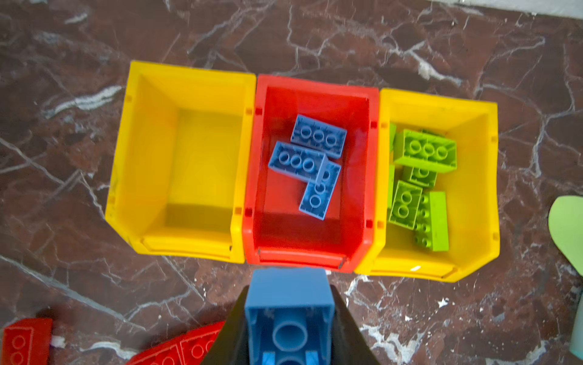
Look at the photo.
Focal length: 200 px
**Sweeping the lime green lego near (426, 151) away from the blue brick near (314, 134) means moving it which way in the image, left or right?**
Right.

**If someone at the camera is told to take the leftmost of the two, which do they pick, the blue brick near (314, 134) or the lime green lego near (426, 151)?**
The blue brick.

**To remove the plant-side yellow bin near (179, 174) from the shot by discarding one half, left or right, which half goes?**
Left.

